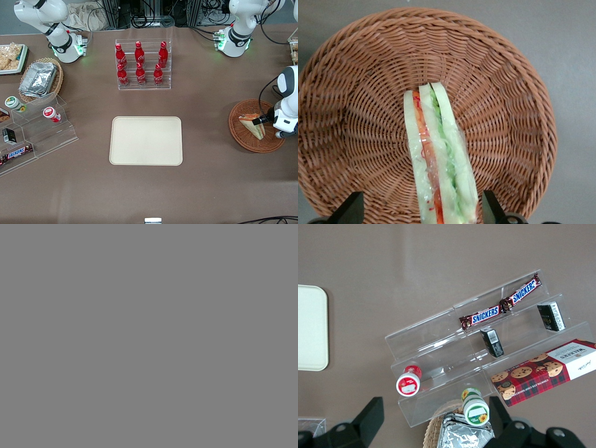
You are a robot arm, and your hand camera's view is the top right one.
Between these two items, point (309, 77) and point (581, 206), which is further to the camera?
point (581, 206)

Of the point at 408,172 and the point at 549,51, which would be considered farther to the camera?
the point at 408,172

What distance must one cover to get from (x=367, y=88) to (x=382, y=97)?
21 mm

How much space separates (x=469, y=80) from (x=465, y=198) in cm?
13.4

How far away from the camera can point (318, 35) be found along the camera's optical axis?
255 mm

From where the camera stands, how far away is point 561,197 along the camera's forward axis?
0.290m

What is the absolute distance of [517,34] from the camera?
247mm

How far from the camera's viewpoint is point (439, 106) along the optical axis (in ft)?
0.721

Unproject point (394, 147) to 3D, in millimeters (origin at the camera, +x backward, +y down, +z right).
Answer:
(-270, 46, -67)

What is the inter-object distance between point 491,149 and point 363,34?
0.636ft

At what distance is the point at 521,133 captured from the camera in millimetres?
246

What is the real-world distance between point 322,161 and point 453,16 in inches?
8.74

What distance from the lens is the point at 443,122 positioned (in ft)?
0.686

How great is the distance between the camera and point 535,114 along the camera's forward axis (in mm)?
219

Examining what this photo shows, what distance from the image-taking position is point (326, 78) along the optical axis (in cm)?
22.6

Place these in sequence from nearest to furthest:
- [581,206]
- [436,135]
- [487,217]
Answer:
[487,217]
[436,135]
[581,206]

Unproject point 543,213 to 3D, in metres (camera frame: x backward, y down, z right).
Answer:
(-0.296, 0.147, 0.141)

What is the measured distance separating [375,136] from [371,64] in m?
0.089

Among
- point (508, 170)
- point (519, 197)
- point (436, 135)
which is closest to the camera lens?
point (436, 135)

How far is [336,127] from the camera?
262mm

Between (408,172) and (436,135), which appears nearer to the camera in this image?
(436,135)

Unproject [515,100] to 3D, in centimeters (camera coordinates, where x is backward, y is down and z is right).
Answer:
(-23.6, -1.4, 7.9)

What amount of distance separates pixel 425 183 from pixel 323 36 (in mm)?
215
